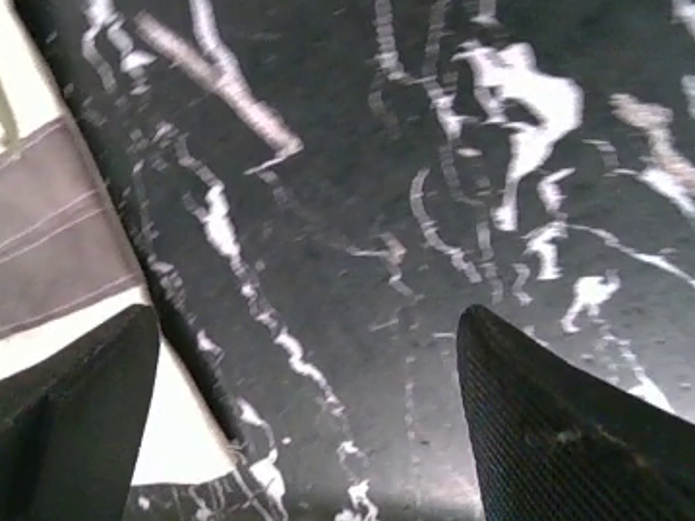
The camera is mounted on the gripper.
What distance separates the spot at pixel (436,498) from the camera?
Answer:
Approximately 28.5 centimeters.
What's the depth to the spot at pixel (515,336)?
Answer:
Approximately 12.5 centimeters.
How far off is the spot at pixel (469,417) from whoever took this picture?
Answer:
Approximately 14.3 centimeters.
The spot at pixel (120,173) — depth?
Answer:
Approximately 30.4 centimeters.
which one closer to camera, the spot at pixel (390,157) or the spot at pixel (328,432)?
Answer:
The spot at pixel (390,157).
